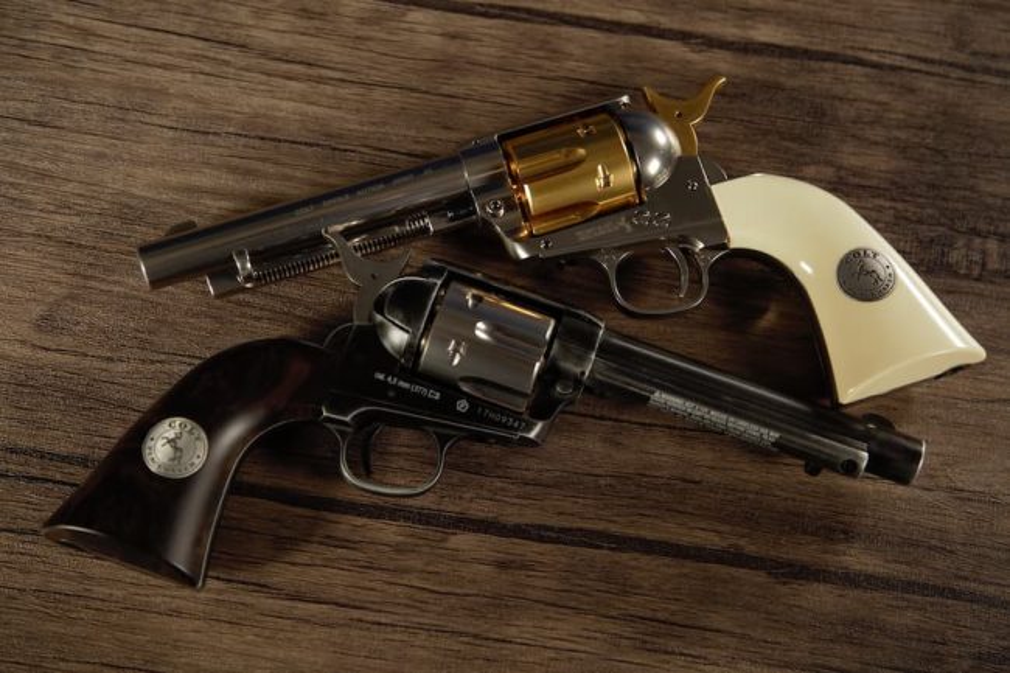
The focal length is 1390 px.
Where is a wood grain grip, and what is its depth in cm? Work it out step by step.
Pixel: (196, 498)
Opposite edges: (90, 550), (314, 345)
Size in pixels = √((314 − 90)² + (550 − 345)²) = 304 px
Physical size ≈ 9.4 cm
Distance from the camera = focal length × physical size / size in pixels = 1390 × 9.4 / 304 = 43.0 cm
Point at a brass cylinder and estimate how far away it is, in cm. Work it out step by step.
Pixel: (571, 173)
Opposite edges: (513, 187), (631, 157)
Size in pixels = √((631 − 513)² + (187 − 157)²) = 122 px
Physical size ≈ 4.0 cm
Distance from the camera = focal length × physical size / size in pixels = 1390 × 4.0 / 122 = 45.6 cm
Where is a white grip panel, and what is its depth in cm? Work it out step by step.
Pixel: (841, 317)
Opposite edges: (738, 181), (934, 373)
Size in pixels = √((934 − 738)² + (373 − 181)²) = 274 px
Physical size ≈ 9.0 cm
Distance from the camera = focal length × physical size / size in pixels = 1390 × 9.0 / 274 = 45.7 cm
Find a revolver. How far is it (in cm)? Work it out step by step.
Pixel: (431, 389)
Opposite edges: (45, 526), (915, 439)
Size in pixels = √((915 − 45)² + (526 − 439)²) = 874 px
Physical size ≈ 27.8 cm
Distance from the camera = focal length × physical size / size in pixels = 1390 × 27.8 / 874 = 44.2 cm
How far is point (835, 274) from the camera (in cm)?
45.9
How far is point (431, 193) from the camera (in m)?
0.454
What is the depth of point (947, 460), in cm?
49.0
